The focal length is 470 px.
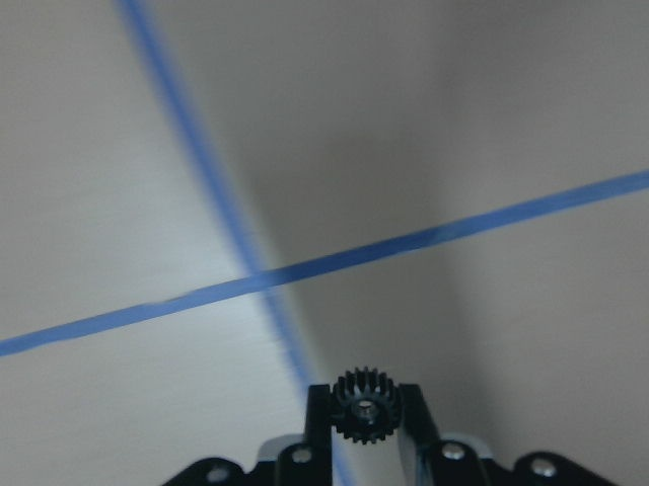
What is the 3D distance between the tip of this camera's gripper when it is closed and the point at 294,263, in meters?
0.117

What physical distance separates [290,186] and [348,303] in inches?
2.99

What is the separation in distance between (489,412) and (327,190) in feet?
0.589

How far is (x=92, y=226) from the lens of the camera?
0.256 m

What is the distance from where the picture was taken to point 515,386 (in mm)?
293

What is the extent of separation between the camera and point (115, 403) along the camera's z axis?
11.82 inches

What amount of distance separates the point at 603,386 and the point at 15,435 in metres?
0.382

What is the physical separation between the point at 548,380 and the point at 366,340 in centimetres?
11.7

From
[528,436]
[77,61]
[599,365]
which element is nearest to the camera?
[77,61]

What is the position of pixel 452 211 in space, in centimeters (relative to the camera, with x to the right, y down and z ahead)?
(6.7, -1.8, 25.1)

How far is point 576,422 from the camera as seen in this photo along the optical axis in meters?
0.303

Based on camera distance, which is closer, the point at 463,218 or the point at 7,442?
the point at 463,218

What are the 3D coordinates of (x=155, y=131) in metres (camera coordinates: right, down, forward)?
(-0.086, -0.057, 0.236)

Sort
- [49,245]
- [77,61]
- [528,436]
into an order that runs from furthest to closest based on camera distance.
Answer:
1. [528,436]
2. [49,245]
3. [77,61]

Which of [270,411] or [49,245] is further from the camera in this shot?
[270,411]

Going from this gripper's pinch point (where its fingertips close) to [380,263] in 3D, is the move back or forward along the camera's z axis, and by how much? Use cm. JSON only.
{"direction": "forward", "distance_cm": 10.3}

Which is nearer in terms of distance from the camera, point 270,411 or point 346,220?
point 346,220

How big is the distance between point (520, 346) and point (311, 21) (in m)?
0.216

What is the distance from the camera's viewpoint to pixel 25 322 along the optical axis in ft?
0.914

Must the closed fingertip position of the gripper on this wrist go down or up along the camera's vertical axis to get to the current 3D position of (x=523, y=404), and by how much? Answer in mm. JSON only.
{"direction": "down", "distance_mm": 44}

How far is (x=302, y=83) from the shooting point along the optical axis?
22.7 centimetres

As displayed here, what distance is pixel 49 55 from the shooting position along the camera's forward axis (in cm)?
22.3

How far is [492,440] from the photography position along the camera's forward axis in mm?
310

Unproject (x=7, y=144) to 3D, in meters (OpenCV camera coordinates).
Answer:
(-0.163, -0.051, 0.239)

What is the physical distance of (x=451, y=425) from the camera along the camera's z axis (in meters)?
0.305

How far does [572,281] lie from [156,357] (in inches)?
9.78

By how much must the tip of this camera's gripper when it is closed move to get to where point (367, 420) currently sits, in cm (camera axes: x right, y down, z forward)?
(-0.1, -0.7, -2.5)
